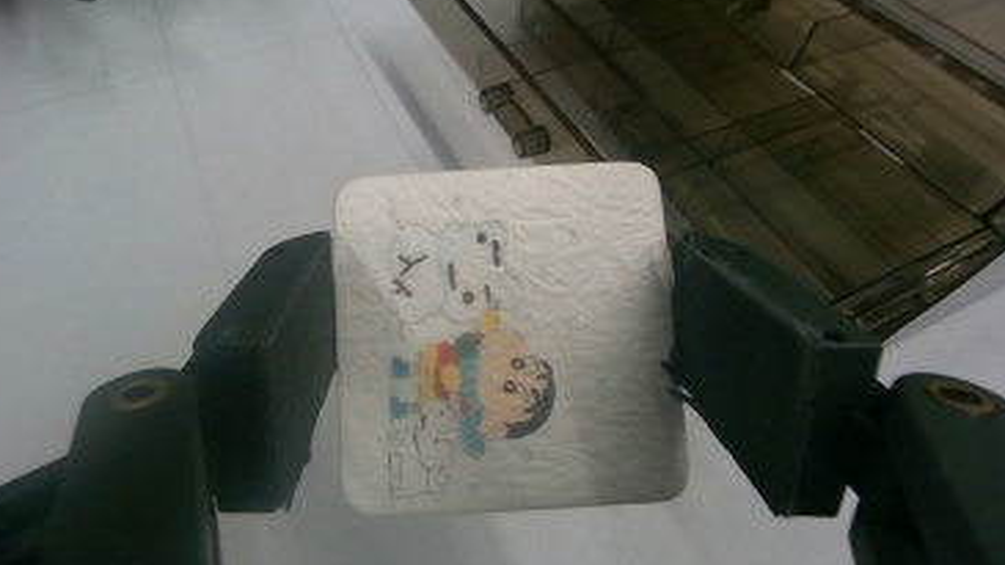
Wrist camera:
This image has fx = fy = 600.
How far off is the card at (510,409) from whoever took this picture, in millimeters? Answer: around 85 mm
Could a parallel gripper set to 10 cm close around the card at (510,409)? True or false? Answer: true
